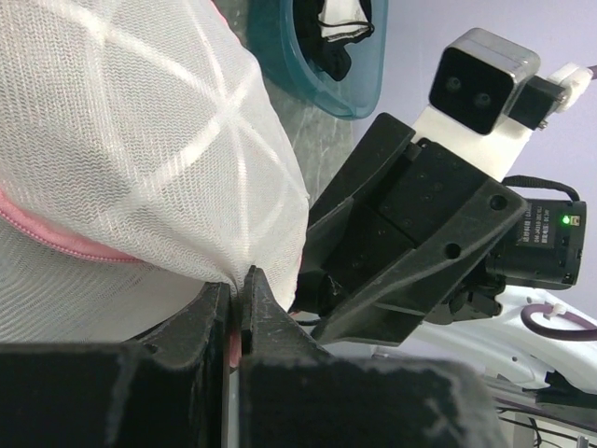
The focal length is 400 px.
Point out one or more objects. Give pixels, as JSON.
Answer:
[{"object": "white mesh laundry bag", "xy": [98, 140]}]

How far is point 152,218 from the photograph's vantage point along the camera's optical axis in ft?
0.335

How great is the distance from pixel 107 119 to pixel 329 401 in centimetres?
8.8

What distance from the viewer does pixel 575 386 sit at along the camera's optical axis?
434 mm

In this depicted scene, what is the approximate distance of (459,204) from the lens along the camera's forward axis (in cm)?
21.6

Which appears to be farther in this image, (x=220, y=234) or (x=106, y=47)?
(x=220, y=234)

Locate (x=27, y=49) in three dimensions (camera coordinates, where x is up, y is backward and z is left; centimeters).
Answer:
(3.9, -8.4, 6.1)

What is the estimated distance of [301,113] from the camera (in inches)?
23.75

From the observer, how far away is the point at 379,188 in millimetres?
234

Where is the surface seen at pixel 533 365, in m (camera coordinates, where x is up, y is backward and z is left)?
(-0.151, -0.452, -0.249)

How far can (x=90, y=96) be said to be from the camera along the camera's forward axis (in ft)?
0.299

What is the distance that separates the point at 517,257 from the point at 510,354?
0.765ft

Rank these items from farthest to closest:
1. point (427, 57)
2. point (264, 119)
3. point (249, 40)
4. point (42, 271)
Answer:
point (427, 57) > point (249, 40) > point (264, 119) > point (42, 271)

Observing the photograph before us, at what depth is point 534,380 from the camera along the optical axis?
1.496 ft

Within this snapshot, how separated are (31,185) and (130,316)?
0.190ft

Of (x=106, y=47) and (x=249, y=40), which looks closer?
(x=106, y=47)

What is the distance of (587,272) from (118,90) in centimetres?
69.8

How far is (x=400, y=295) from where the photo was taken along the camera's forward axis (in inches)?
8.21
